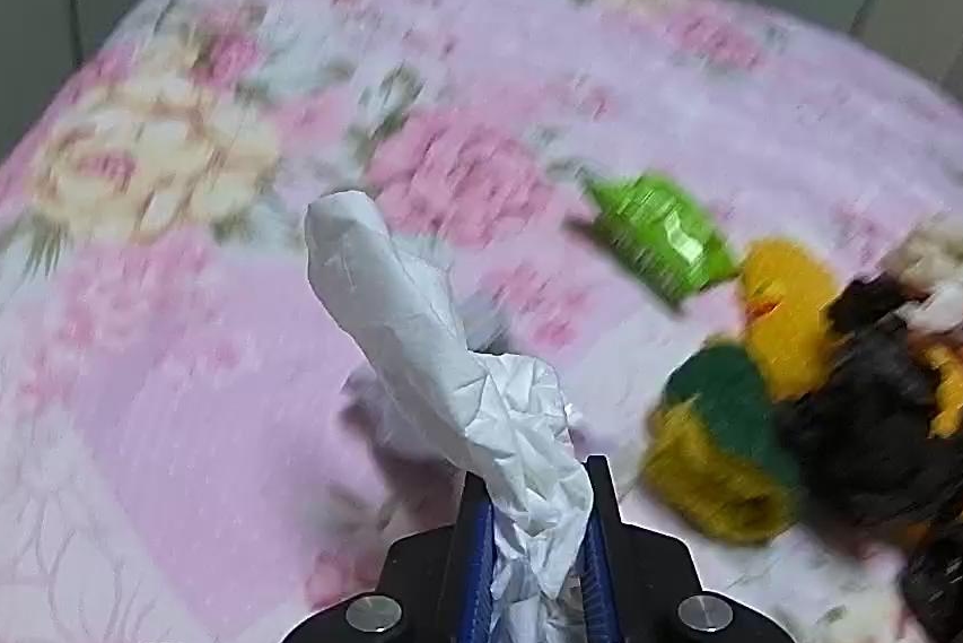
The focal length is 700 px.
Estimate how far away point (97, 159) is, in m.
0.232
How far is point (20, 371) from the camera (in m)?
0.170
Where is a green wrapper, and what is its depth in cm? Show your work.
Location: (650, 222)
Opposite edges: (614, 182), (709, 286)
Size in the image = √((709 − 614)² + (286 − 182)²) = 141 px
Physical size ≈ 5.3 cm
Depth = focal length × physical size ÷ size in the image = 700 × 5.3 ÷ 141 = 26.3 cm
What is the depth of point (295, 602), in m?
0.151
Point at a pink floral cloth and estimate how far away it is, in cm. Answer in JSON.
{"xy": [98, 446], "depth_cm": 16.3}
